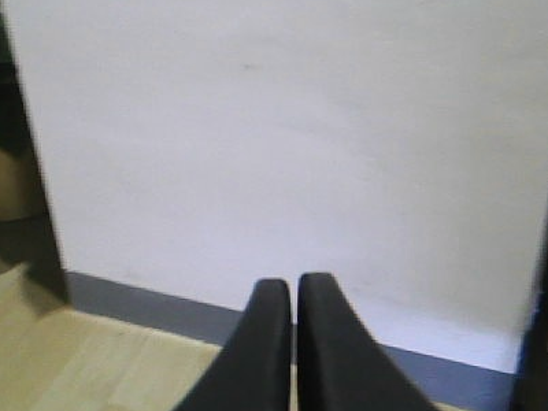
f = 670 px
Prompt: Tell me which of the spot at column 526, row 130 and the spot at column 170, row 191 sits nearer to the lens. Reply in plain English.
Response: Going with the spot at column 526, row 130.

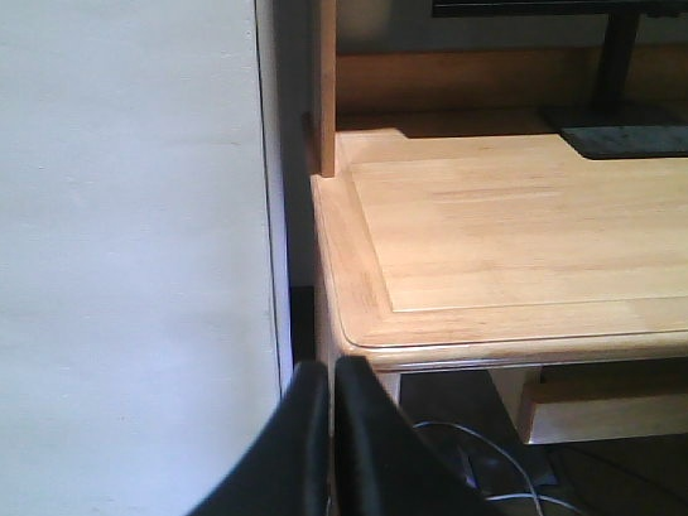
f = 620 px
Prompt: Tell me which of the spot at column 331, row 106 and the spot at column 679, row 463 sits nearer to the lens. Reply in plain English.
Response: Going with the spot at column 331, row 106.

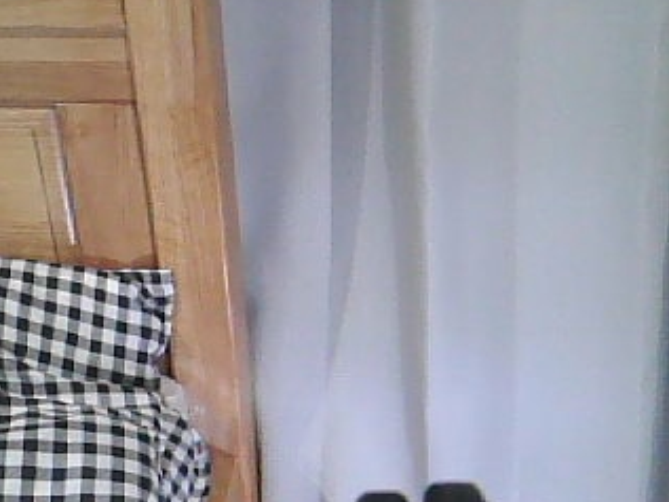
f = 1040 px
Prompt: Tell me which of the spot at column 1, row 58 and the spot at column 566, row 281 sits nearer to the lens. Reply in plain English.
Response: Going with the spot at column 1, row 58.

